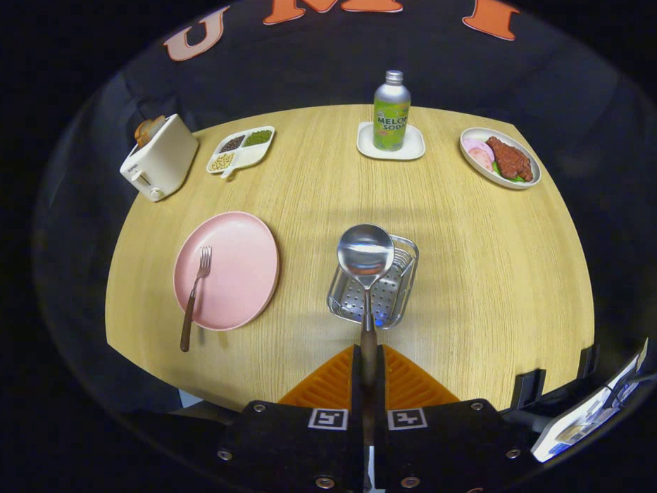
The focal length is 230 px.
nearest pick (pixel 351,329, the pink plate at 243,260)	Pixel 351,329
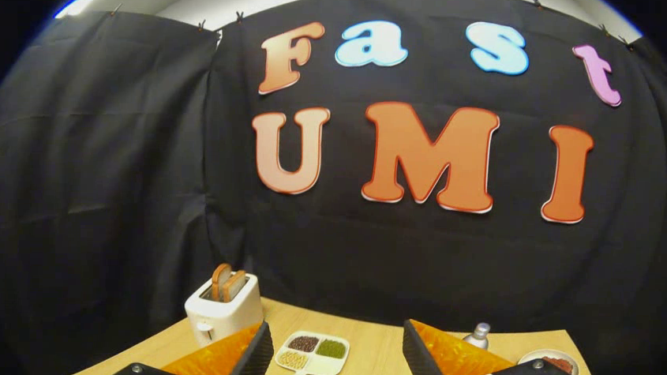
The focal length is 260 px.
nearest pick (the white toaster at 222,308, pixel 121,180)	The white toaster at 222,308
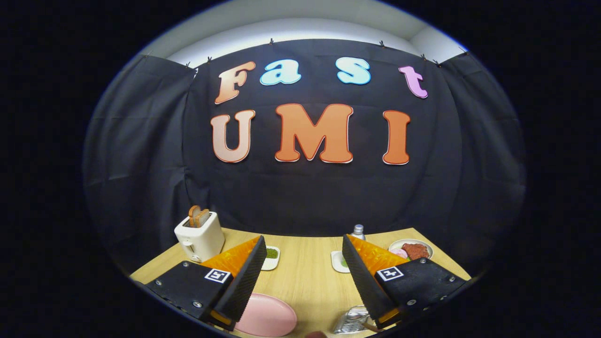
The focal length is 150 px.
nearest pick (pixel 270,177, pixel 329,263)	Pixel 329,263
